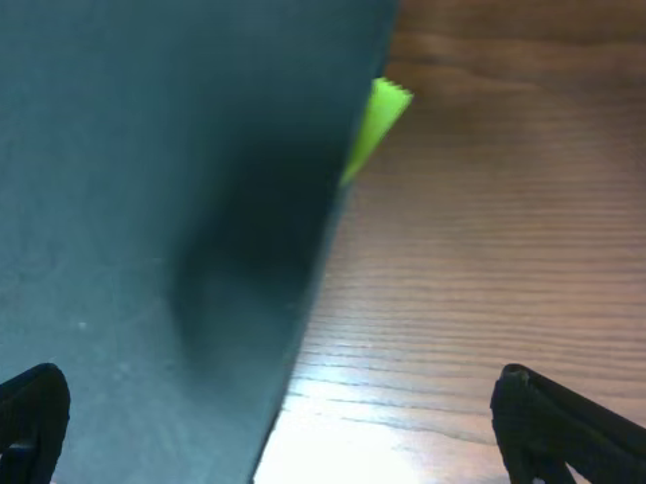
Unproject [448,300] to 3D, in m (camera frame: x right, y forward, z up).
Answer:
(0.062, 0.225, -0.029)

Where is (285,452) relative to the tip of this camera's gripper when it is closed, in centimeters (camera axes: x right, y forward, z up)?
(-1.0, 13.5, -7.7)

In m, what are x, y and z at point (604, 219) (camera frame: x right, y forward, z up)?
(0.133, 0.221, 0.011)

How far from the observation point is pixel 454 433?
225mm

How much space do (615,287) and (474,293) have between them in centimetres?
6.4

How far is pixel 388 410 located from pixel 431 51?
18.2cm

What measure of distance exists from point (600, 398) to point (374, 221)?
13.6 cm

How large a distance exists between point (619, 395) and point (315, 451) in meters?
0.149

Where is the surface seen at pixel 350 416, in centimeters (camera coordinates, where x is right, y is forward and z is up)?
(1.4, 22.7, -9.0)

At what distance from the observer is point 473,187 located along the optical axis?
0.224 metres

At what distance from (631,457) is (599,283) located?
0.180 m

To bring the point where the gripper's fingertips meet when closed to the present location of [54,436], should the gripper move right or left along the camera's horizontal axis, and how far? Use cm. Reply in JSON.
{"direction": "left", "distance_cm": 4.6}

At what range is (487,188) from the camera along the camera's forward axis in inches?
8.79

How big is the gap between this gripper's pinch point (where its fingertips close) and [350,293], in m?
0.135

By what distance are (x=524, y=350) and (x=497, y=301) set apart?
27mm

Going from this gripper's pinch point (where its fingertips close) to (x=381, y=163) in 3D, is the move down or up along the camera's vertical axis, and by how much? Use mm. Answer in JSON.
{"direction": "up", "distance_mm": 74}

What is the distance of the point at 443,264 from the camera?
225 mm

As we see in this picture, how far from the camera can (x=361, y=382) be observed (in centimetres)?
22.7

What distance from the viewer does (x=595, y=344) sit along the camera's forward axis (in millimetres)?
222

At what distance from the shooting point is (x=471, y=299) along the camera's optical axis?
0.224 m

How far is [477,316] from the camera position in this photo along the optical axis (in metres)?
0.224

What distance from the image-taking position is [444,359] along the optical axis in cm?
22.5
